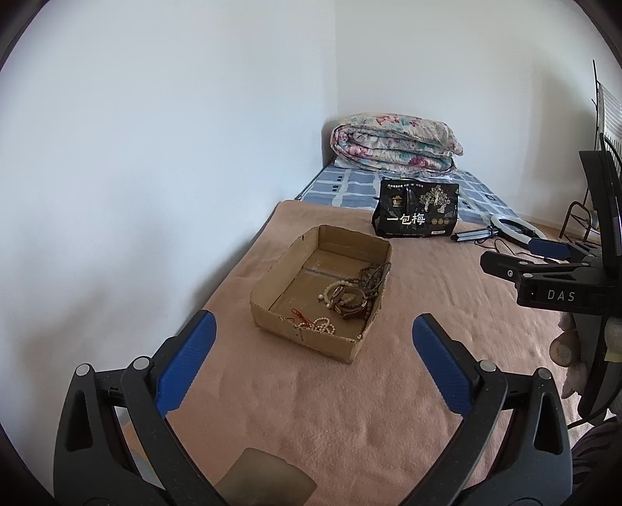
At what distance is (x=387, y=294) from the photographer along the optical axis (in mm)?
422

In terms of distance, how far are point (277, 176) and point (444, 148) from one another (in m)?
0.94

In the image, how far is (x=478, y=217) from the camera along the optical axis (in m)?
0.73

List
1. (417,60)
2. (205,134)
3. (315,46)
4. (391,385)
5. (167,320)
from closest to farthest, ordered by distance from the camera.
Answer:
(391,385) < (167,320) < (205,134) < (315,46) < (417,60)

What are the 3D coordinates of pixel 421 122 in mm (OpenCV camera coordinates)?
(583, -653, 1053)

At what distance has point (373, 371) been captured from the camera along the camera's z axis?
29.0 centimetres

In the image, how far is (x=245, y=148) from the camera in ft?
1.64

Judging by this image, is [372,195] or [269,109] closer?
[269,109]

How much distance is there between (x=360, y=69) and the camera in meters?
1.31

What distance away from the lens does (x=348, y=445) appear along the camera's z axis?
202mm

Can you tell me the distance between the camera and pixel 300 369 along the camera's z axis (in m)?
0.30

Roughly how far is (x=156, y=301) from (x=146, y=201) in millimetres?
148

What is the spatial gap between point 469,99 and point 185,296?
194.7 centimetres

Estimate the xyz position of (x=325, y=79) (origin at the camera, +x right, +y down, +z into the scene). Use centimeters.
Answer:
(8.1, -92.6, 110.5)

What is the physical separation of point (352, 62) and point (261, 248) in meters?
1.53

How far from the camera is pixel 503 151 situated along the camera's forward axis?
1.29 metres

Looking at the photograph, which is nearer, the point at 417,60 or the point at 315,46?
the point at 315,46

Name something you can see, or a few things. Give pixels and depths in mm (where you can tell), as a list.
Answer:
- jewelry (347, 299): 393 mm
- cardboard box (272, 308)
